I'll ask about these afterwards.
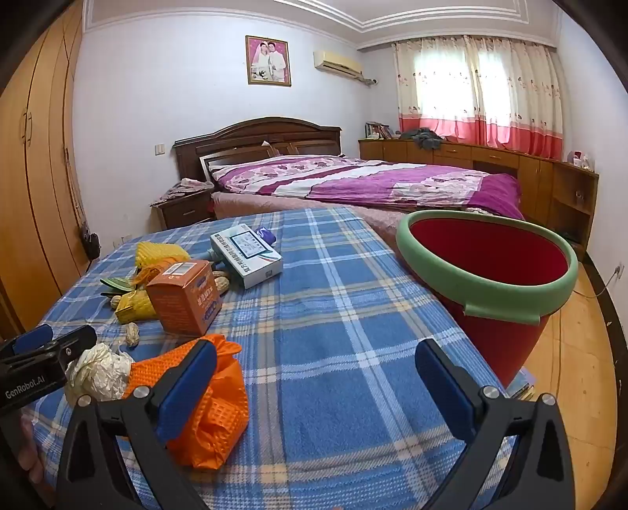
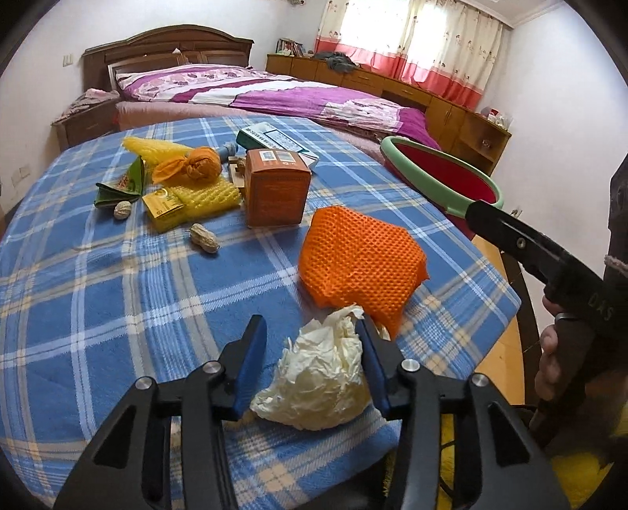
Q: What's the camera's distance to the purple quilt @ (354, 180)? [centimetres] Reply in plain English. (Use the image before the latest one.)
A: The camera sees the purple quilt @ (354, 180) at a depth of 101.3 cm.
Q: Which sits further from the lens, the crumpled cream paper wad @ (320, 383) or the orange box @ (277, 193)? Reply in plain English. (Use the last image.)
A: Of the orange box @ (277, 193) and the crumpled cream paper wad @ (320, 383), the one with the larger depth is the orange box.
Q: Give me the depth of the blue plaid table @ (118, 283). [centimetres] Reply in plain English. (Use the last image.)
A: The camera is separated from the blue plaid table @ (118, 283) by 12.4 cm.
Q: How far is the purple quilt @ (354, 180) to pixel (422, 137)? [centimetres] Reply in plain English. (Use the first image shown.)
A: Between the purple quilt @ (354, 180) and pixel (422, 137), the distance is 233.6 cm.
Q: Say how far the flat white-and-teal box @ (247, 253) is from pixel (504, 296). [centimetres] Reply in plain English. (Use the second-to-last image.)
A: A string stretched from the flat white-and-teal box @ (247, 253) to pixel (504, 296) would measure 25.3 cm.
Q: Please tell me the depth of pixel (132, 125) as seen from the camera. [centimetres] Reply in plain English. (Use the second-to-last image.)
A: The camera depth at pixel (132, 125) is 127.0 cm.
